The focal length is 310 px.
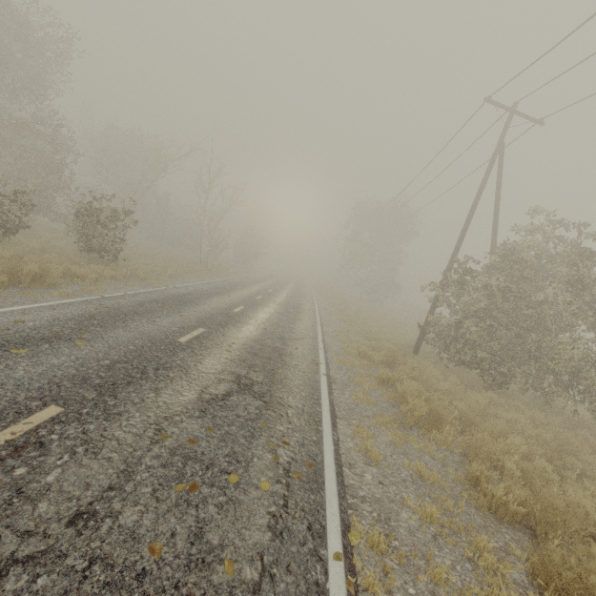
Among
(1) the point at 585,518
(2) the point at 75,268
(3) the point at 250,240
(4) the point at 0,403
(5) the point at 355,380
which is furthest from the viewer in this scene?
(3) the point at 250,240

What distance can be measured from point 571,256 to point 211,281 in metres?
17.8

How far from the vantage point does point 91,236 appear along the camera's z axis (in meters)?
14.2

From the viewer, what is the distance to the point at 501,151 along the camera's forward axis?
13.8m

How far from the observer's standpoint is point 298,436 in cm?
494

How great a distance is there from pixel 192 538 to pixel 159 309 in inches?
312

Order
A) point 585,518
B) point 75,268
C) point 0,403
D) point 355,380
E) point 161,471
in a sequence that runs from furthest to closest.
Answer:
1. point 75,268
2. point 355,380
3. point 585,518
4. point 0,403
5. point 161,471

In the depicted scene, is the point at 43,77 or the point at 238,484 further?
the point at 43,77

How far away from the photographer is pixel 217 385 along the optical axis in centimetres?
569

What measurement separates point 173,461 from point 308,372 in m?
4.79

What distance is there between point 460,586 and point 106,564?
3532mm

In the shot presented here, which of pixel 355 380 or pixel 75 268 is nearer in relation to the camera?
pixel 355 380

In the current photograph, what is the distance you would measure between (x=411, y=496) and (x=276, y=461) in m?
2.16

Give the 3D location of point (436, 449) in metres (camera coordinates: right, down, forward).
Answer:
(2.80, 3.09, 6.23)

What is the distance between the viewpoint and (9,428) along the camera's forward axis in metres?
3.31

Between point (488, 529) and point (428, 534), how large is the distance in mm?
1125

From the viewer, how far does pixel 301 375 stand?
7.65 meters

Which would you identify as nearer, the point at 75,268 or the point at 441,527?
the point at 441,527

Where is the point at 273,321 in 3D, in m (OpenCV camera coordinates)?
(-1.03, 0.99, 12.53)

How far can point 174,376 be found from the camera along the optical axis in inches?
219

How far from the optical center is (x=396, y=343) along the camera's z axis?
14.5 m

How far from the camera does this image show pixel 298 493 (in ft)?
12.2

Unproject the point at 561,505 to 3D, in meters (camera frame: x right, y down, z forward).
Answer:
(3.68, 2.91, 4.30)
